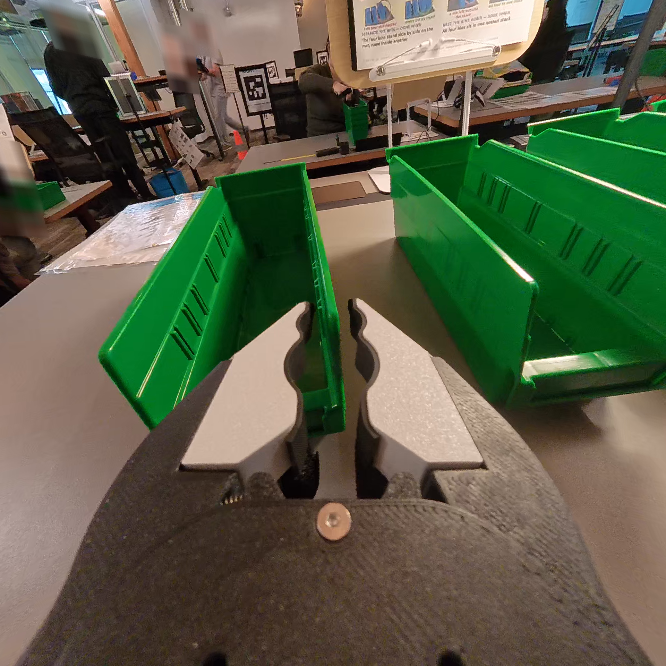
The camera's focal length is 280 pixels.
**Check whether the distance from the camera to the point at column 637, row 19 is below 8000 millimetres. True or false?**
True

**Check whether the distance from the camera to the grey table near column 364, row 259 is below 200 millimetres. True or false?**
False

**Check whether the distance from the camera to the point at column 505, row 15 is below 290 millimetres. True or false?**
False

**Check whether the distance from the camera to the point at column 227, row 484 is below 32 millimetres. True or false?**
False

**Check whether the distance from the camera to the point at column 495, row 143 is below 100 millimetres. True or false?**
False

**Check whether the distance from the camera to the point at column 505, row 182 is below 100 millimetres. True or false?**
False

